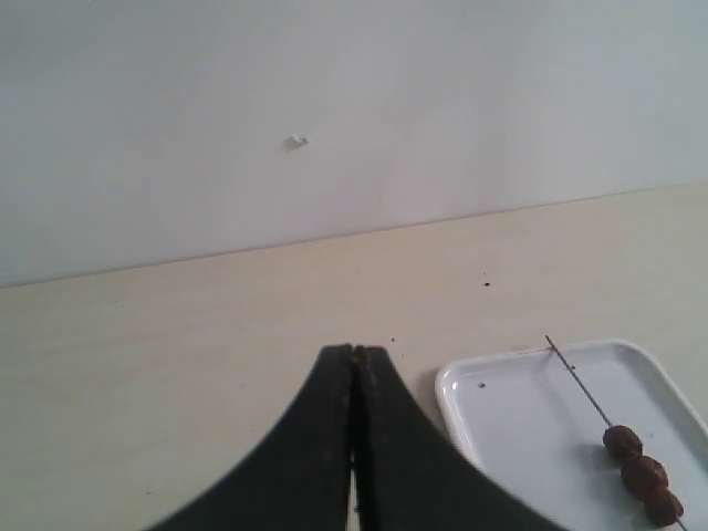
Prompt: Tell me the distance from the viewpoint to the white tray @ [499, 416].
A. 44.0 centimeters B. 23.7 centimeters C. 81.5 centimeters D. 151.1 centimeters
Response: A

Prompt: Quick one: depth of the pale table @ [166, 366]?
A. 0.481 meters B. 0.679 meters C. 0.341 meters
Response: A

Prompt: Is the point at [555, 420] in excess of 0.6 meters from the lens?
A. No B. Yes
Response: A

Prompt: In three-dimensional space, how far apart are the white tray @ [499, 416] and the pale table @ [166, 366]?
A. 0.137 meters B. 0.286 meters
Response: B

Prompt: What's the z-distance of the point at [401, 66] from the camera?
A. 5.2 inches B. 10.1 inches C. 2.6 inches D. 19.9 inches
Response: D

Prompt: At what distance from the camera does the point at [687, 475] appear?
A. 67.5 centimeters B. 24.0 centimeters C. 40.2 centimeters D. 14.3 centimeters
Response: C

